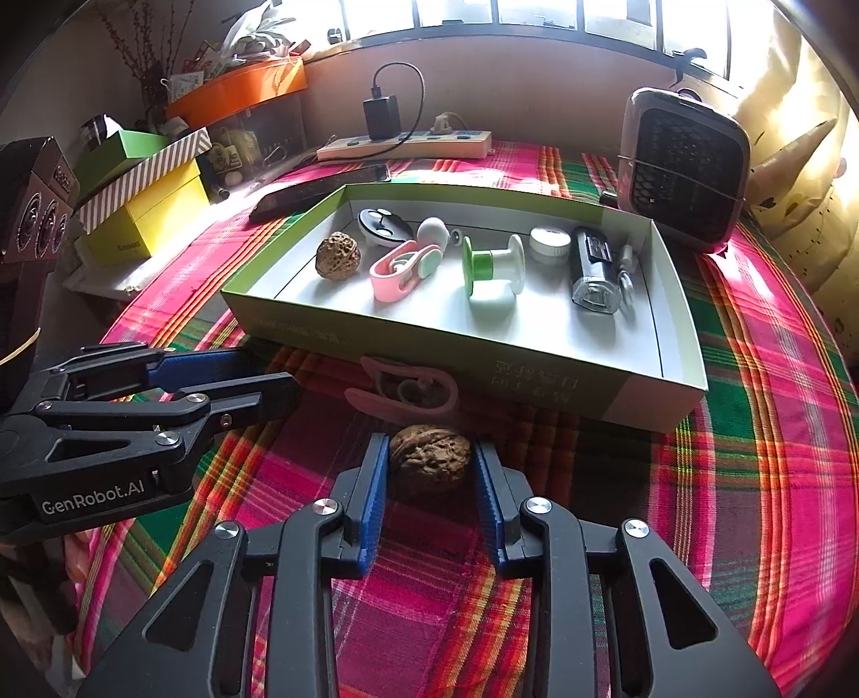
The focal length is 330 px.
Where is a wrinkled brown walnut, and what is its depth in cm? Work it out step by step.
Location: (430, 459)
Edges: (390, 459), (470, 459)
Size in the image = 470 − 390 = 80 px
Actual size ≈ 2.7 cm
Depth = focal length × actual size / size in the image = 330 × 2.7 / 80 = 11.1 cm
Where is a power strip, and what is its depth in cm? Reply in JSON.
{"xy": [460, 144], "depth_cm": 35.6}
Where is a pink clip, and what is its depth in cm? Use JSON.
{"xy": [392, 284], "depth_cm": 17.9}
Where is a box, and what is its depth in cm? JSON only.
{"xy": [621, 350], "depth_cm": 15.0}
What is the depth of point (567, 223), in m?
0.203
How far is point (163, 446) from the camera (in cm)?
6.1
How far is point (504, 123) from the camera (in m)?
0.442
